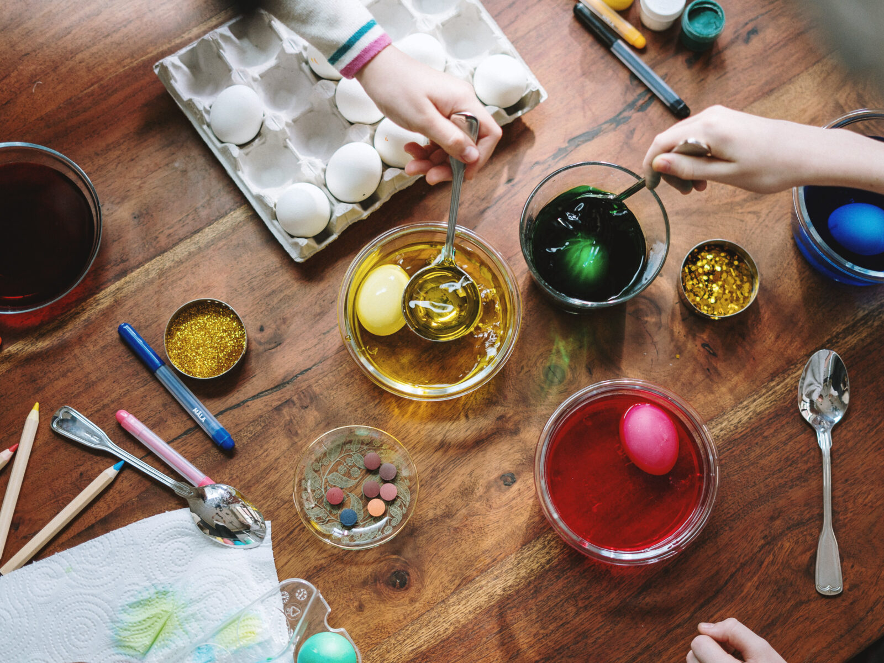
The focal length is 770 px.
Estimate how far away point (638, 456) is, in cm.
57.9
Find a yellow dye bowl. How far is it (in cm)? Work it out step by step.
Position in the image: (415, 352)
Edges: (375, 382), (493, 250)
Size in pixels = sqrt((493 - 375)^2 + (382 - 250)^2) = 177 px
True size: about 14.1 cm
Distance = focal length * true size / size in pixels = 770 * 14.1 / 177 = 61.3 cm
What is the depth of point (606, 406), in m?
0.605
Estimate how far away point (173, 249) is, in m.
0.617
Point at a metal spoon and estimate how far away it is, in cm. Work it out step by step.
Position in the image: (823, 417)
Edges: (823, 350), (829, 594)
Size in pixels = sqrt((829 - 823)^2 + (594 - 350)^2) = 244 px
True size: about 19.1 cm
Distance = focal length * true size / size in pixels = 770 * 19.1 / 244 = 60.3 cm
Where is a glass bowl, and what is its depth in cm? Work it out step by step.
Position in the image: (617, 484)
Edges: (550, 418), (695, 537)
Size in pixels = sqrt((695 - 550)^2 + (537 - 418)^2) = 188 px
True size: about 14.5 cm
Distance = focal length * true size / size in pixels = 770 * 14.5 / 188 = 59.4 cm
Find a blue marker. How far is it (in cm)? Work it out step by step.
Position in the image: (176, 387)
Edges: (120, 325), (232, 448)
Size in pixels = sqrt((232 - 120)^2 + (448 - 325)^2) = 166 px
True size: about 13.1 cm
Distance = focal length * true size / size in pixels = 770 * 13.1 / 166 = 60.8 cm
